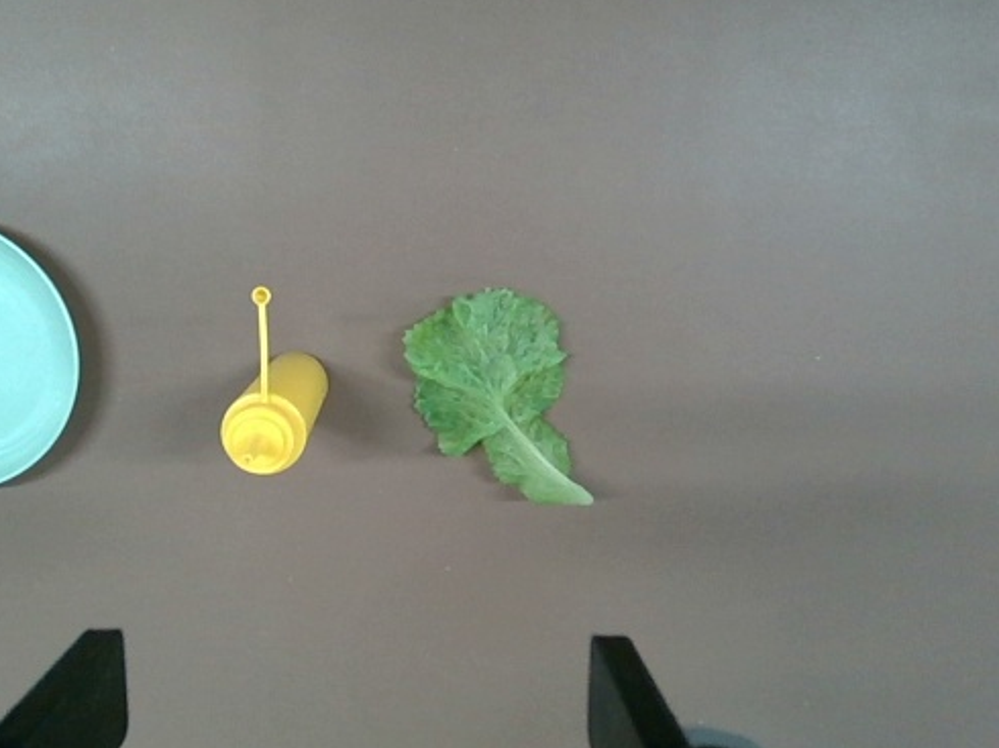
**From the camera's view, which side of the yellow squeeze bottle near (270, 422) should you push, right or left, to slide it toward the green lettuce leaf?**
Left

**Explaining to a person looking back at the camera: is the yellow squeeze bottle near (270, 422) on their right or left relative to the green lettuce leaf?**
Right

